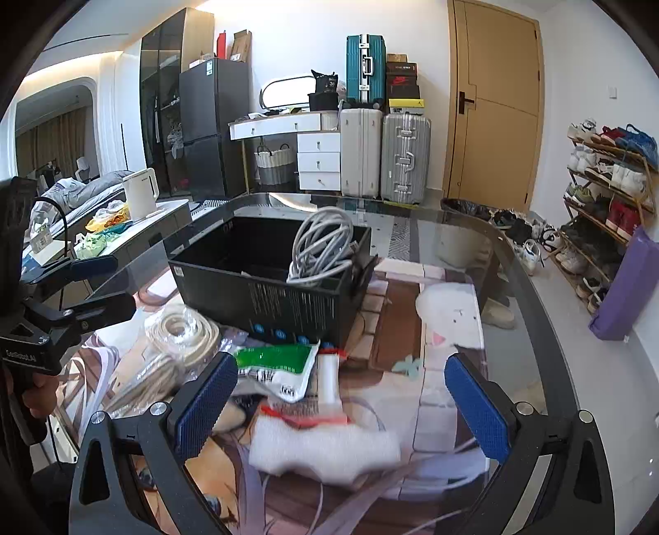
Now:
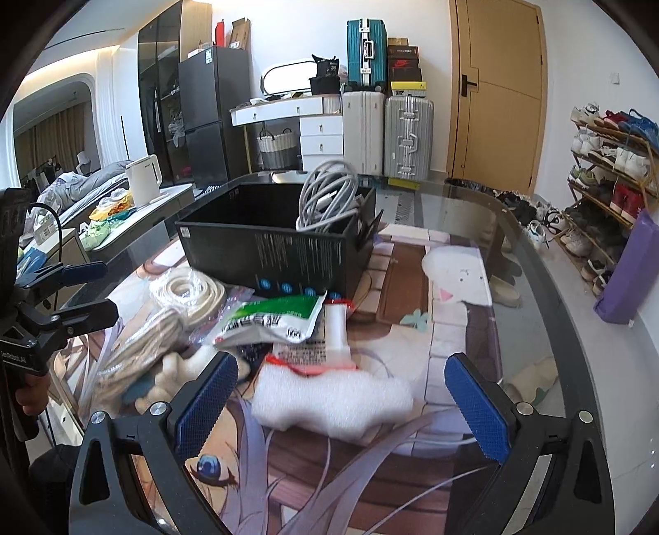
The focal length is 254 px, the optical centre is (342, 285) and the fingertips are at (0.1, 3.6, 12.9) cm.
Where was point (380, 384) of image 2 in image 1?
[370, 437]
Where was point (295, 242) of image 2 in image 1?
[289, 295]
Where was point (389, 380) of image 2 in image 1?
[379, 433]
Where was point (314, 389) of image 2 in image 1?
[308, 441]
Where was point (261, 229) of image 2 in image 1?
[254, 279]
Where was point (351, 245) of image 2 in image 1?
[345, 296]
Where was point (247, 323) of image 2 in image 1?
[242, 376]
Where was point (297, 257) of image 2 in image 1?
[290, 308]
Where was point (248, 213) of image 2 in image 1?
[243, 247]
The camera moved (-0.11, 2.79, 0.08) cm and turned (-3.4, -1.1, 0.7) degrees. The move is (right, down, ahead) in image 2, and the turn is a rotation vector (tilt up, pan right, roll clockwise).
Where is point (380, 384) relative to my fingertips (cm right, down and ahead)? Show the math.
Same point in image 1: (370, 437)
Lens distortion: too large to triangulate
Estimated depth ≈ 13.8 cm
Right of the camera ≈ 2.2 cm
Down from the camera ≈ 5.8 cm
From the fingertips = (right, down, depth) - fingertips = (2.2, 5.8, 13.8) - (0.1, 3.6, 12.9) = (2.1, 2.2, 0.9) cm
Between the fingers? no
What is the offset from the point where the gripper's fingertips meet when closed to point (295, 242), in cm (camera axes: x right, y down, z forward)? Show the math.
Same point in image 1: (289, 295)
Lens distortion: small
With the camera's turn undone = (289, 295) rotated by (3.4, 1.1, -0.7) degrees = (294, 281)
Disparity in y = 281 - 242 = 39 px
Pixels from centre = 281 - 285 = -4 px
Depth = (focal length * move down - pixels from centre * move ahead) / disparity = (254 * 2.79 - (-4) * 0.08) / 39 = (708.66 - (-0.32)) / 39 = 708.98 / 39 = 18.2 cm
Right of the camera = (x - centre x) * depth / focal length = (295 - 342) * 18.2 / 254 = -3.4 cm
Down from the camera = (y - centre y) * depth / focal length = (242 - 285) * 18.2 / 254 = -3.1 cm
From the fingertips = (right, down, depth) - fingertips = (-3.4, -3.1, 18.2) - (0.1, 3.6, 12.9) = (-3.5, -6.7, 5.3) cm
Between the fingers? no
